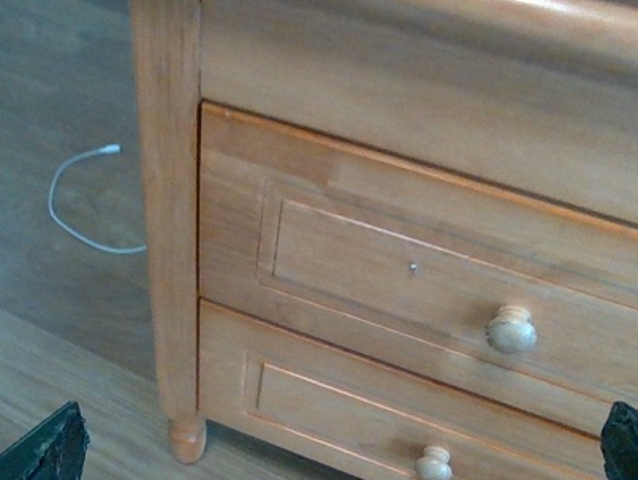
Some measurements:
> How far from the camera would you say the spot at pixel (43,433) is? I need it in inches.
3.4 in.
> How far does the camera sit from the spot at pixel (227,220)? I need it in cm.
36.8 cm.
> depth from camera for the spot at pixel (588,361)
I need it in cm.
34.7 cm.
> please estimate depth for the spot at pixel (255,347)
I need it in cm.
43.6 cm.
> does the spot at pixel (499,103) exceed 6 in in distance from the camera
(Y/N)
Y.
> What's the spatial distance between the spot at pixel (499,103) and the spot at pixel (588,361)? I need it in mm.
159 mm.
